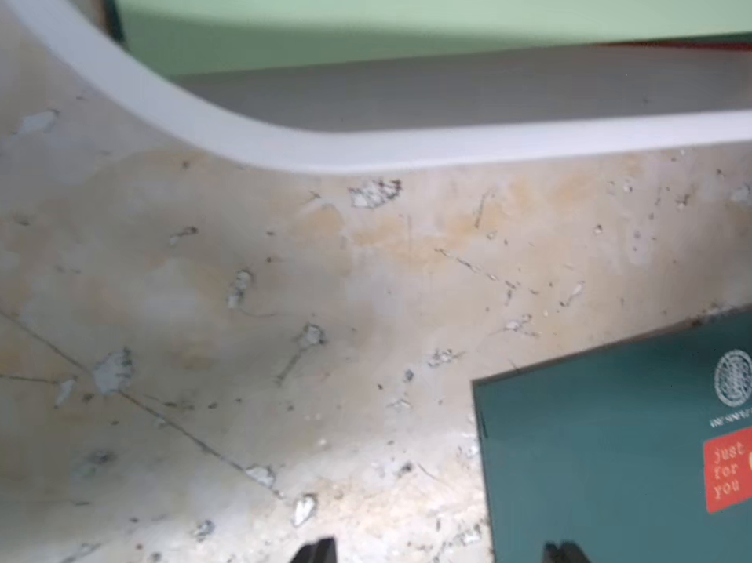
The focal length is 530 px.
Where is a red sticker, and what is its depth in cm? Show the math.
Pixel: (741, 453)
Edge pixels: (730, 435), (750, 497)
Size in the image = √((750 − 730)² + (497 − 435)²) = 65 px
True size ≈ 2.7 cm
Depth = focal length × true size / size in the image = 530 × 2.7 / 65 = 22.0 cm
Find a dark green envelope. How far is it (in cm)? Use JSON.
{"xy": [594, 427], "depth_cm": 18.0}
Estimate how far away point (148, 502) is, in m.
0.13
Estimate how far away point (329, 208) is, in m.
0.14
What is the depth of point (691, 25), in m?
0.16
